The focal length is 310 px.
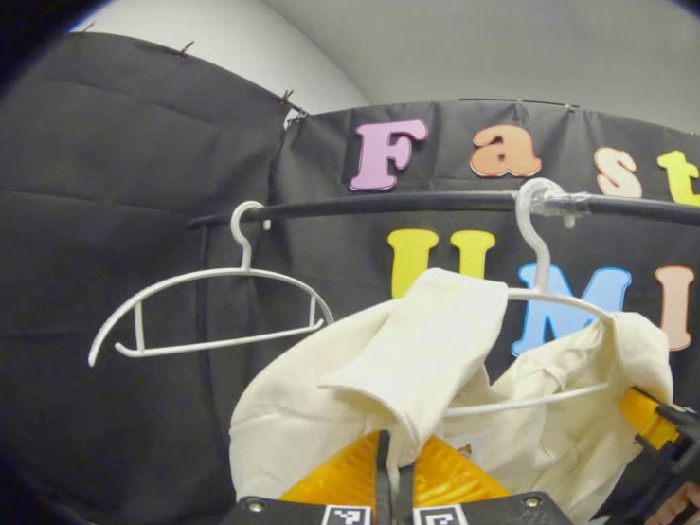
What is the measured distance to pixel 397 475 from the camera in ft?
0.27

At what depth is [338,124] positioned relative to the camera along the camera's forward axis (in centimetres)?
119.7

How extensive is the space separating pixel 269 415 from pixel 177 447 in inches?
42.42

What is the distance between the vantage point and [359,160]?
43.98 inches

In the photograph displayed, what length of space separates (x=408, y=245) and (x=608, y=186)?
2.397 feet

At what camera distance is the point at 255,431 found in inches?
5.37

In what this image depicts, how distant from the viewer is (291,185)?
118.8 cm

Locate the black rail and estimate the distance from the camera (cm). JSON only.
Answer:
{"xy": [448, 204], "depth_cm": 24.9}

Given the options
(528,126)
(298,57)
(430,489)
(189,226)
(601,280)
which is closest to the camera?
(430,489)

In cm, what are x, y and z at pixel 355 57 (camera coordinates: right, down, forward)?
(-3.0, -200.5, 204.0)

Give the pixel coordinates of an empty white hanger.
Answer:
(211, 308)

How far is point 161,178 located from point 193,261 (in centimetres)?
34.9

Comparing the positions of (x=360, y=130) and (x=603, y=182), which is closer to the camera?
(x=603, y=182)

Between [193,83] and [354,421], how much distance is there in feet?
4.37

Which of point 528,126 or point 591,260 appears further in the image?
point 528,126

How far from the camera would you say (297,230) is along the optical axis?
1116 millimetres

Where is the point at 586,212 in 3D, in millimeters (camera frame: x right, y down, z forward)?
(183, -48, 181)

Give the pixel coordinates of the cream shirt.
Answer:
(373,379)

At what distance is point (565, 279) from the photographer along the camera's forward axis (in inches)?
27.92

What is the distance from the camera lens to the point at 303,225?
110.9cm
